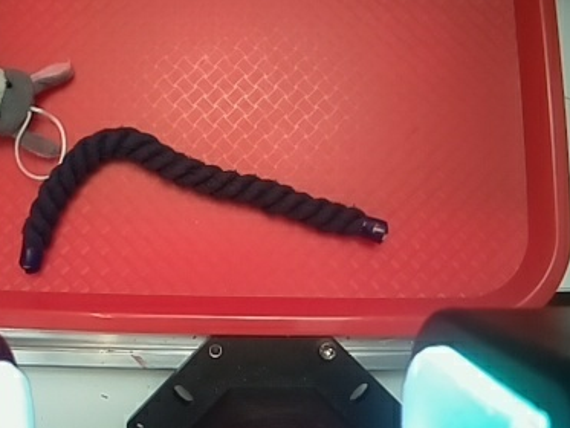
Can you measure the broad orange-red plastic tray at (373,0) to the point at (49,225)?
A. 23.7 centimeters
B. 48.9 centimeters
A
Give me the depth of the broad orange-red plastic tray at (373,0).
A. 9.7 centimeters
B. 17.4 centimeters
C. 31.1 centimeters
C
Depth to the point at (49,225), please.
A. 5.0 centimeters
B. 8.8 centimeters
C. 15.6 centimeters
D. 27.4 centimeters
D
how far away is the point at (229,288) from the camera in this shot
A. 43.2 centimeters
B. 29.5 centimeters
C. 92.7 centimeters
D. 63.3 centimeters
B
